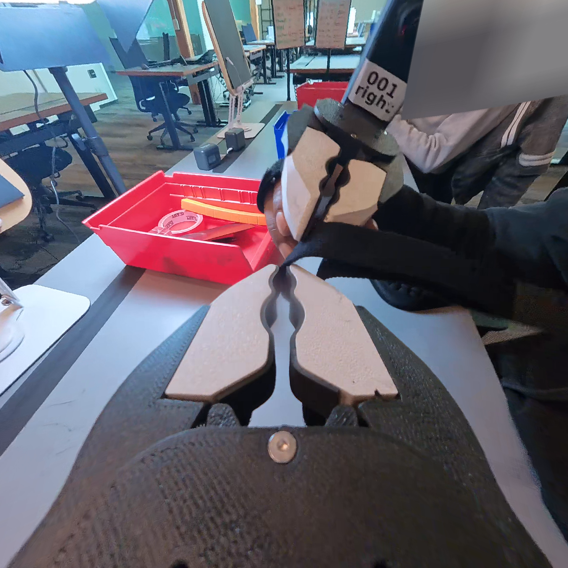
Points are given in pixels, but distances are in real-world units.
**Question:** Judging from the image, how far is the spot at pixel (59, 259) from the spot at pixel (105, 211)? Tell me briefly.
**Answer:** Roughly 65.8 in in a straight line.

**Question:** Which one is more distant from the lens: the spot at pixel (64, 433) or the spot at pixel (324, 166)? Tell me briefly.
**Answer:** The spot at pixel (64, 433), by depth.

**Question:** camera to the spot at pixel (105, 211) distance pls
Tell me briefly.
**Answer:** Looks like 16.5 in.

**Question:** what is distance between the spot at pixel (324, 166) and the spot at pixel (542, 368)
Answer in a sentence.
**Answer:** I get 13.3 in.

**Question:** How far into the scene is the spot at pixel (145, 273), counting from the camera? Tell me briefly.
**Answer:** About 17.8 in.

